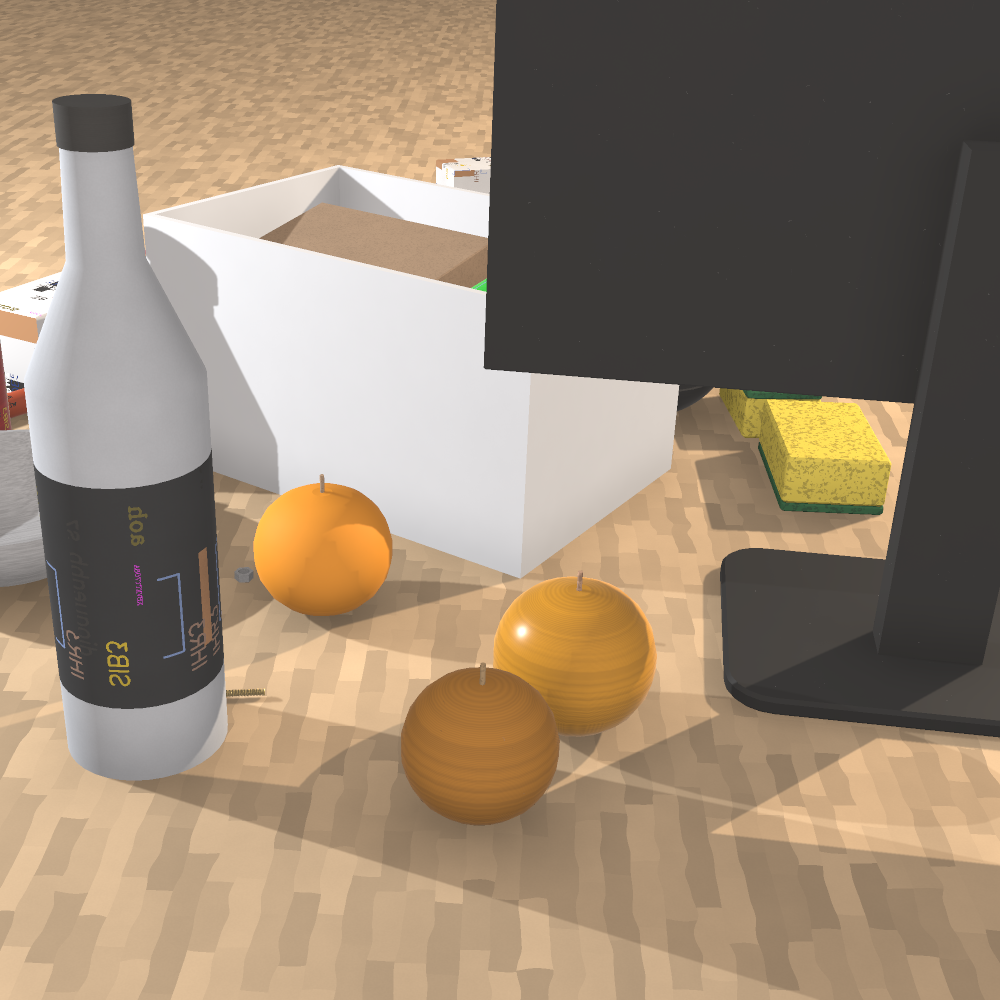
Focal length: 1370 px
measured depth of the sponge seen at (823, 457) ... 90.5 centimetres
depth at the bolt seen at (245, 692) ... 69.7 centimetres
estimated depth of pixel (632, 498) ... 92.8 centimetres
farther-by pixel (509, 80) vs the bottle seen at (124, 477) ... 9.2 centimetres
